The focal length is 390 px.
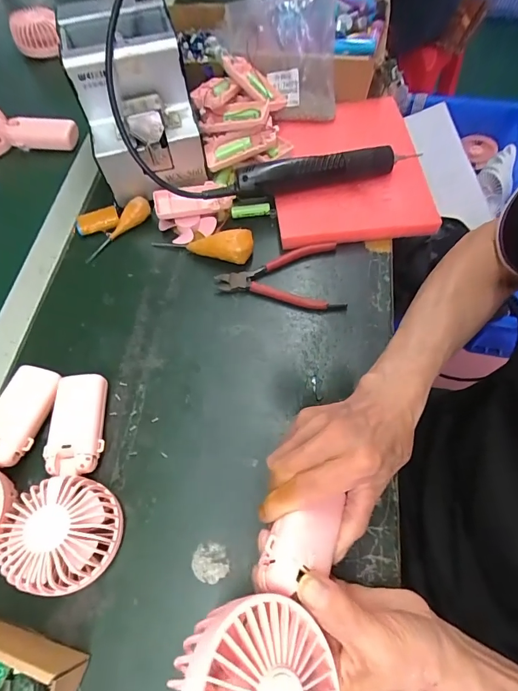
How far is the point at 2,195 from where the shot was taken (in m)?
0.77

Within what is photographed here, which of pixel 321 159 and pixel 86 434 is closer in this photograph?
pixel 86 434

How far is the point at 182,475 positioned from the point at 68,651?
0.492 feet

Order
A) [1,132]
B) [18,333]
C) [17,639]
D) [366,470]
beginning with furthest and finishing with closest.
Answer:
1. [1,132]
2. [18,333]
3. [17,639]
4. [366,470]

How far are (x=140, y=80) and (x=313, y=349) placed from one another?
355 mm

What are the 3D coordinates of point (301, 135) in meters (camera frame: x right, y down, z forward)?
(0.058, -0.282, 0.534)

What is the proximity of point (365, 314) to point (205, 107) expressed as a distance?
331 mm

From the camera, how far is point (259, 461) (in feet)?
1.18

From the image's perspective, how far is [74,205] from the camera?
52.6cm

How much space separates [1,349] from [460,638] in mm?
499

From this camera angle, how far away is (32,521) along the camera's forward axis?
300 millimetres

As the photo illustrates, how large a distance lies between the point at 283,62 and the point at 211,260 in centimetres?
31.7

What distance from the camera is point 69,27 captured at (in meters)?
0.46

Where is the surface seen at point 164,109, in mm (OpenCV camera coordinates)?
(-108, -269, 460)

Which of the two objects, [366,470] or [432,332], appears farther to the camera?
[432,332]

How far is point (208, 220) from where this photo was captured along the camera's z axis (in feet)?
1.62

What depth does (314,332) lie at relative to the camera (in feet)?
1.40

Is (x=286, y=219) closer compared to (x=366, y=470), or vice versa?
(x=366, y=470)

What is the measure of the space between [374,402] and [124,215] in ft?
1.24

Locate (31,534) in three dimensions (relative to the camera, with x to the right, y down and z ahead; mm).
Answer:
(-174, 145, 294)

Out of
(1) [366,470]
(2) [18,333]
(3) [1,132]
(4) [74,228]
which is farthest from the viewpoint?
(3) [1,132]

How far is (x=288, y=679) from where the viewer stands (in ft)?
0.59

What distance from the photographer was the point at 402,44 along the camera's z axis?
2.911 feet
